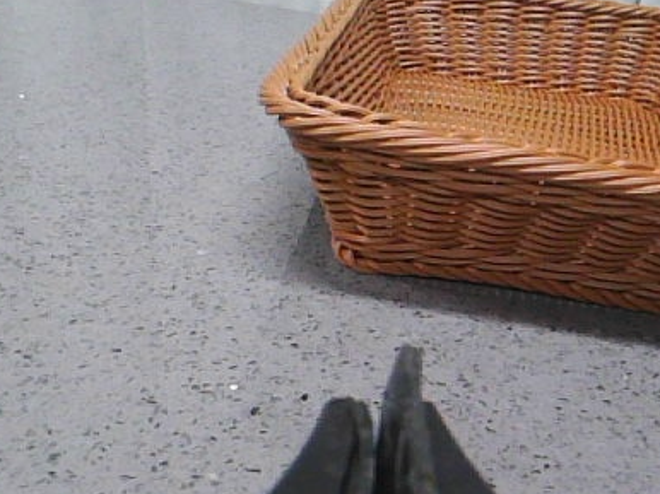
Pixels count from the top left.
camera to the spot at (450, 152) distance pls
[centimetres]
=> Around 26 centimetres.
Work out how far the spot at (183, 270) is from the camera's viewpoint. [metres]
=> Depth: 0.31 metres.
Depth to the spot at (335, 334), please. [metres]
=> Looks like 0.28 metres.
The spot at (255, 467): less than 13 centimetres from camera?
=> no
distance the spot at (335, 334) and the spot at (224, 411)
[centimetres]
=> I'd say 5 centimetres.
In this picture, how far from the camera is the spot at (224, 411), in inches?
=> It's about 9 inches away.
